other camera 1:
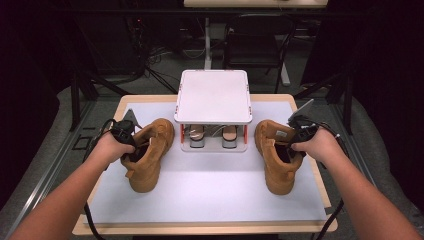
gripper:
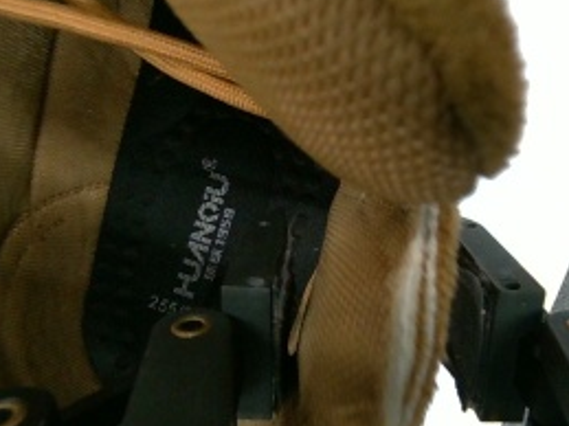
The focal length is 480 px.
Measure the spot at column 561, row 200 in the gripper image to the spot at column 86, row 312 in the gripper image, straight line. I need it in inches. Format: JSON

{"value_in": 7.6}

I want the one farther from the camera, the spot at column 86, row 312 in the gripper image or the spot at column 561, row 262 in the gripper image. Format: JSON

{"value": "spot at column 561, row 262 in the gripper image"}

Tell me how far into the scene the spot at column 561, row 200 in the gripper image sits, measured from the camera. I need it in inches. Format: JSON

{"value_in": 8.0}

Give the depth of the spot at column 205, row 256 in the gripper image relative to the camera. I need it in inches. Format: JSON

{"value_in": 6.1}

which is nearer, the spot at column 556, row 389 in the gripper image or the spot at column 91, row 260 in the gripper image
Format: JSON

{"value": "spot at column 556, row 389 in the gripper image"}

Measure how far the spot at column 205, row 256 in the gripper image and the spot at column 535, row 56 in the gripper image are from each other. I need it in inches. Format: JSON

{"value_in": 6.0}

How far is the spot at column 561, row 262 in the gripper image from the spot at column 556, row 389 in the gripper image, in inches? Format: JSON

{"value_in": 6.7}

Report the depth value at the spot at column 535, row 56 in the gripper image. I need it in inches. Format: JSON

{"value_in": 7.3}

